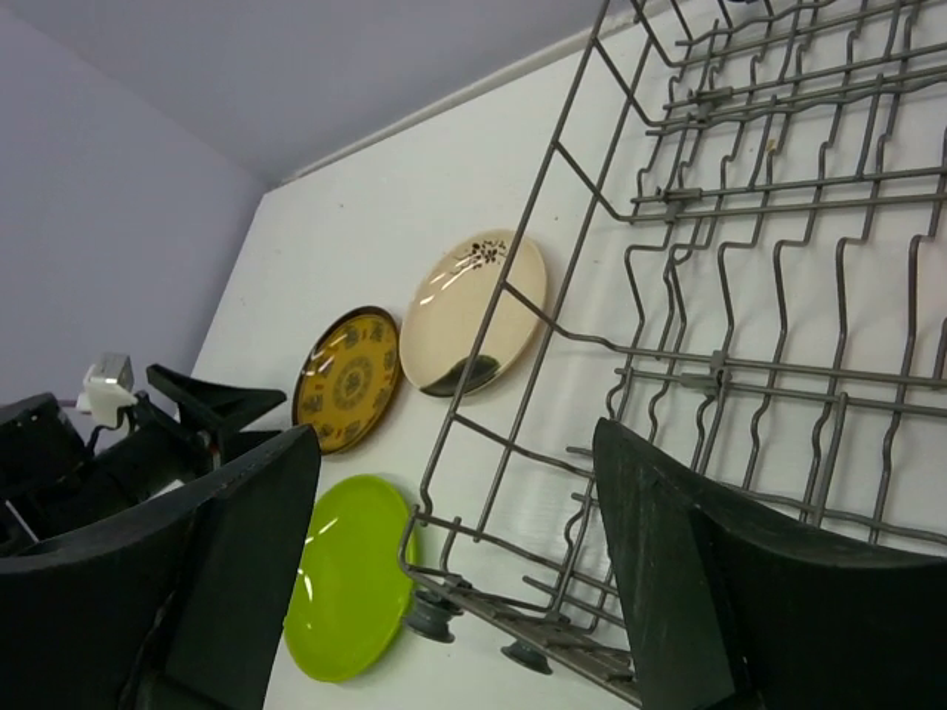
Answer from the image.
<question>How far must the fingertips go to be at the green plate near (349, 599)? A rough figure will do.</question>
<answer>approximately 34 cm</answer>
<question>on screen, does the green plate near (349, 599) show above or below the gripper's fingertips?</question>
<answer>below</answer>
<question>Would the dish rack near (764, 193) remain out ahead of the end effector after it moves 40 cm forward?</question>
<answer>no</answer>
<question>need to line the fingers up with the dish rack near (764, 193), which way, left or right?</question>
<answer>right</answer>
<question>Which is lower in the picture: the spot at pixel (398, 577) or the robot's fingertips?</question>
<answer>the spot at pixel (398, 577)</answer>
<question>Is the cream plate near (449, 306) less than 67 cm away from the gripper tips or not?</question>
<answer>yes</answer>
